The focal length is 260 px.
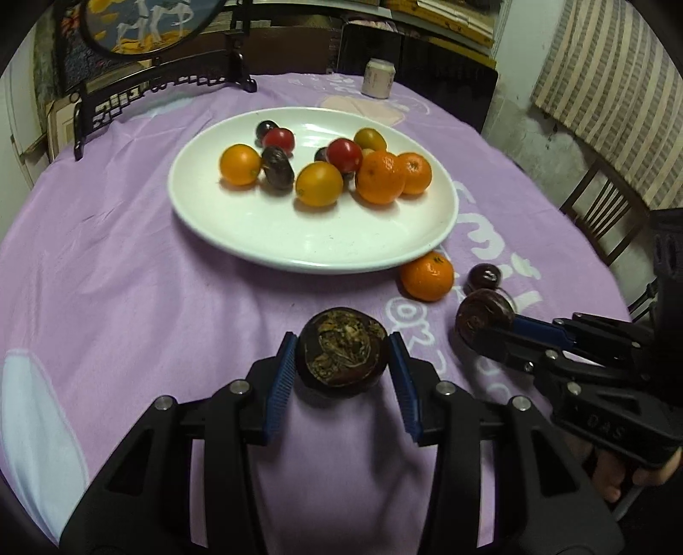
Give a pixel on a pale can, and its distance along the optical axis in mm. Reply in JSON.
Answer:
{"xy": [378, 79], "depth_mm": 452}

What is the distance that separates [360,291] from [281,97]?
42.4 cm

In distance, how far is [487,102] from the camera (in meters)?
1.18

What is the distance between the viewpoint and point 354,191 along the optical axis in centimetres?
23.1

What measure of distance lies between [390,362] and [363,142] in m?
0.23

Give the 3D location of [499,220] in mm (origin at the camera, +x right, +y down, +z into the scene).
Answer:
(182, -58, 260)

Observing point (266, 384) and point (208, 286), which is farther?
point (208, 286)

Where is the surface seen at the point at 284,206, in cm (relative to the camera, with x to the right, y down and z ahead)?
(-4.6, -5.2, 20.4)

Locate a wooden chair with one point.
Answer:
(605, 213)

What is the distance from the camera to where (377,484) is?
101mm

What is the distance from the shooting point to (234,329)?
5.55 inches

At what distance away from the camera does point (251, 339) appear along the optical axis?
0.14 metres

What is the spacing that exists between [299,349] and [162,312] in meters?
0.10

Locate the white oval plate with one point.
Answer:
(298,255)

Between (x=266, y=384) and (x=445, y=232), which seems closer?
(x=266, y=384)

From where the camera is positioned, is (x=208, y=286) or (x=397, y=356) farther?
(x=208, y=286)

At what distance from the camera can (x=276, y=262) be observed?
0.13 m

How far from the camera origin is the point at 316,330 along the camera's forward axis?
0.356 feet

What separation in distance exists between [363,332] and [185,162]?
20.6 cm

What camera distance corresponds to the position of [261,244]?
175mm
